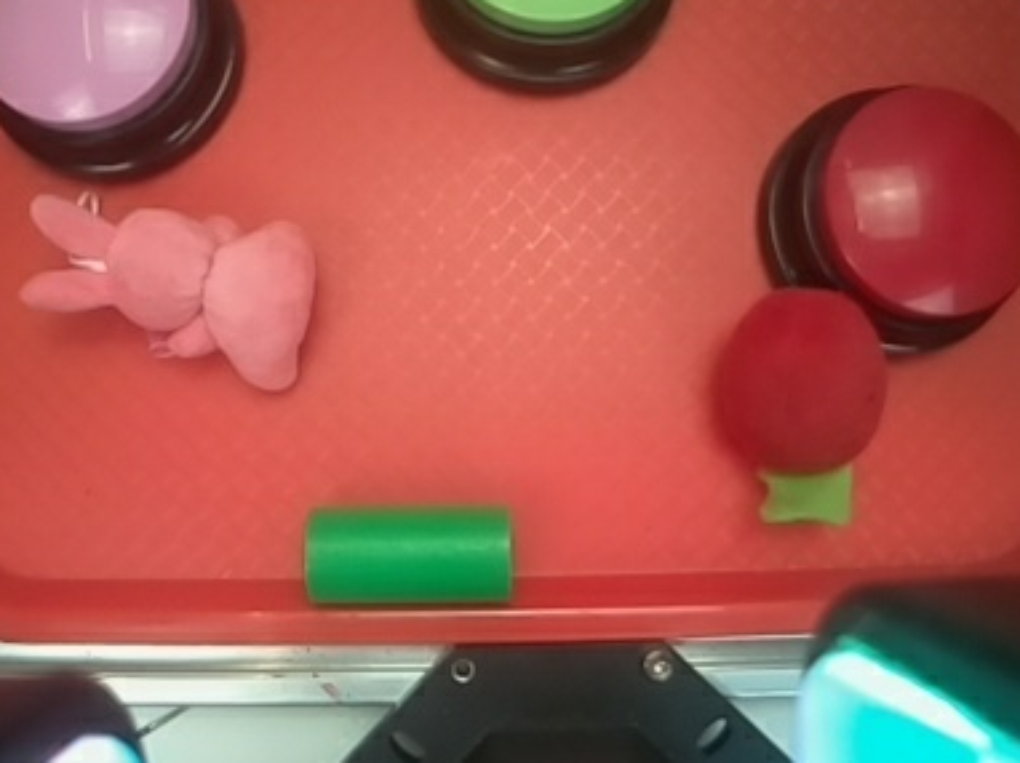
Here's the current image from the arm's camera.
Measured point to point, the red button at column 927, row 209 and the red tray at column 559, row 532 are 147mm apart.
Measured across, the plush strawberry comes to 47mm.
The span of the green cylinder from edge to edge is 28mm.
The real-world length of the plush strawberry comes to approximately 68mm.
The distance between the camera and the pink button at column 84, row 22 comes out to 257mm.
